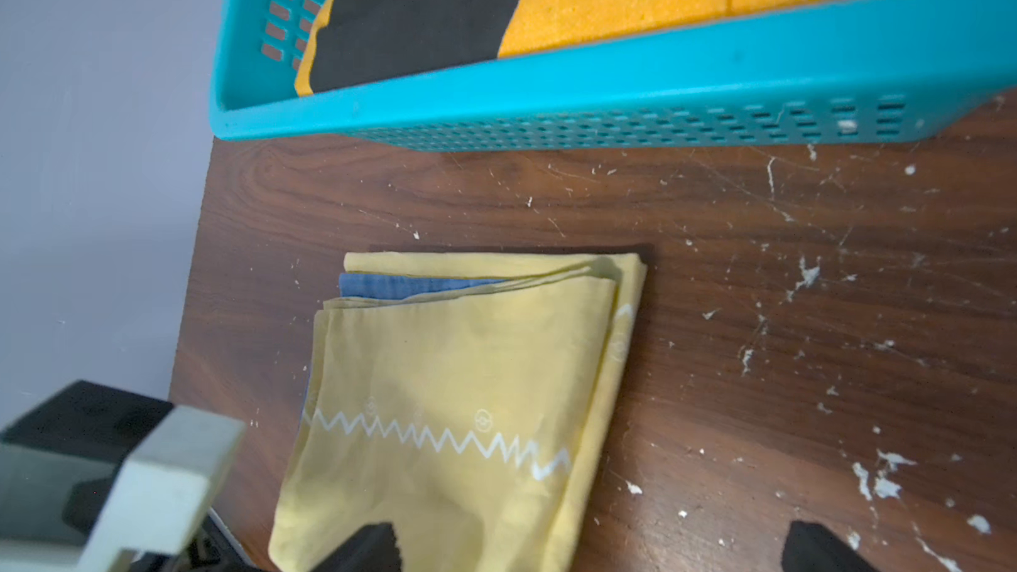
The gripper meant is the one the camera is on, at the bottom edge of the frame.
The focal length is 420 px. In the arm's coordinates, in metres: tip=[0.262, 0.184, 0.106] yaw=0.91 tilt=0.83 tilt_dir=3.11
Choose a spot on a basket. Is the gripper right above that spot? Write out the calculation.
Basket: pixel (668, 75)
Going straight down, the gripper lands at: (690, 477)
Error right in the picture ≈ 0.032 m, ignoring height (the point only appears left of the landing spot because of the viewpoint)
Error up in the picture ≈ 0.091 m
Picture right, in the arm's axes = (cos(yaw), sin(yaw)) = (cos(0.91), sin(0.91)) = (0.614, 0.790)
Picture up, in the arm's axes = (-sin(yaw), cos(yaw)) = (-0.790, 0.614)
Move = error right × picture right + error up × picture up = 0.032 × (0.614, 0.790) + 0.091 × (-0.790, 0.614) = (-0.052, 0.081) m
Target = tip + move = (0.262, 0.184) + (-0.052, 0.081) = (0.210, 0.265) m
Length of the move = √((-0.052)² + 0.081²) = 0.096 m
Lined up (within 0.02 m)? 0.096 ≥ 0.02, so no
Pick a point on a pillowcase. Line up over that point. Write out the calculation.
Pillowcase: pixel (461, 375)
Going straight down, the gripper lands at: (690, 477)
Error right in the picture ≈ -0.119 m
Error up in the picture ≈ 0.041 m
Picture right, in the arm's axes = (cos(yaw), sin(yaw)) = (cos(0.91), sin(0.91)) = (0.614, 0.790)
Picture up, in the arm's axes = (-sin(yaw), cos(yaw)) = (-0.790, 0.614)
Move = error right × picture right + error up × picture up = -0.119 × (0.614, 0.790) + 0.041 × (-0.790, 0.614) = (-0.105, -0.069) m
Target = tip + move = (0.262, 0.184) + (-0.105, -0.069) = (0.157, 0.115) m
Length of the move = √((-0.105)² + (-0.069)²) = 0.126 m
Already lined up (within 0.02 m)? 0.126 ≥ 0.02, so no
